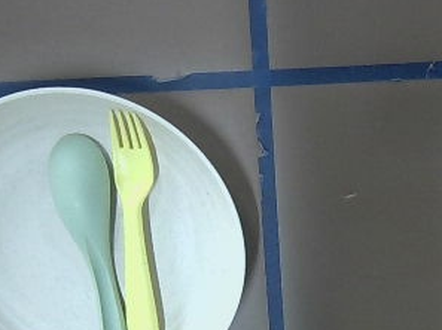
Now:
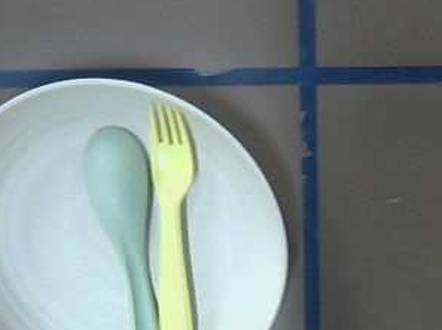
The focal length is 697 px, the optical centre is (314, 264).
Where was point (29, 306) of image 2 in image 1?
[1, 311]
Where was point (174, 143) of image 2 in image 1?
[134, 147]
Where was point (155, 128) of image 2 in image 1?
[115, 134]
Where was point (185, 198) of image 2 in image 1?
[146, 200]
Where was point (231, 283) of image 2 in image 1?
[196, 281]
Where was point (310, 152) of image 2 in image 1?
[266, 152]
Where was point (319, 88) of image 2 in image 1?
[273, 90]
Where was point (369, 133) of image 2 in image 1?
[323, 131]
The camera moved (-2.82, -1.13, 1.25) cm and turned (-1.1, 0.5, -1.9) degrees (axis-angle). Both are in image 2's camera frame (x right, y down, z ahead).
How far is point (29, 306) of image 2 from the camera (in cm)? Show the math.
In image 1: (1, 311)
Lens distortion: small
With the camera's turn undone = (1, 311) rotated by (1.1, -0.5, 1.9) degrees = (-7, 287)
Parallax in x = -7 − 29 = -36 px
Pixels from centre = -7 − 314 = -321 px
Depth = (focal length × move right − pixels from centre × move ahead) ÷ parallax = (697 × (-2.82) − (-321) × 1.25) ÷ (-36) = (-1965.54 − (-401.25)) ÷ (-36) = -1564.29 ÷ (-36) = 43.5 cm
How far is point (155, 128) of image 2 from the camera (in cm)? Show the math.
In image 1: (115, 134)
Lens distortion: small
With the camera's turn undone = (115, 134) rotated by (1.1, -0.5, 1.9) degrees = (112, 113)
Parallax in x = 112 − 155 = -43 px
Pixels from centre = 112 − 314 = -202 px
Depth = (focal length × move right − pixels from centre × move ahead) ÷ parallax = (697 × (-2.82) − (-202) × 1.25) ÷ (-43) = (-1965.54 − (-252.5)) ÷ (-43) = -1713.04 ÷ (-43) = 39.8 cm
